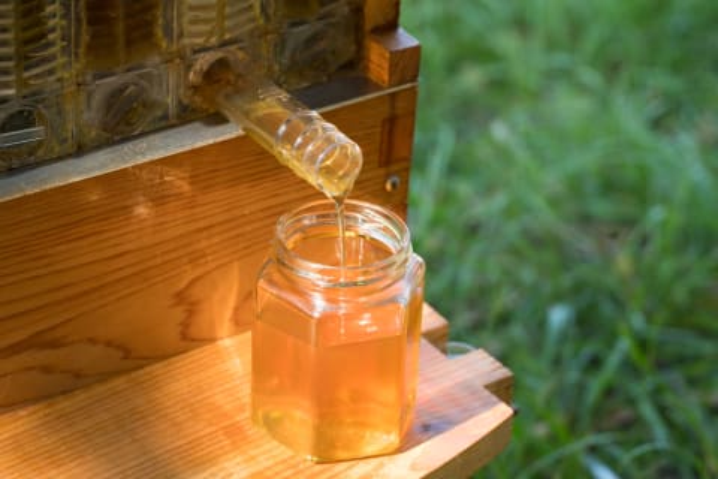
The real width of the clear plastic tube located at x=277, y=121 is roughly 25 millimeters.
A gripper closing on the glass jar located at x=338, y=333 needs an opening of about 73 millimeters.
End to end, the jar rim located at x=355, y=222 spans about 61 millimeters.
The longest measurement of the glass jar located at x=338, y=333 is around 114 millimeters.
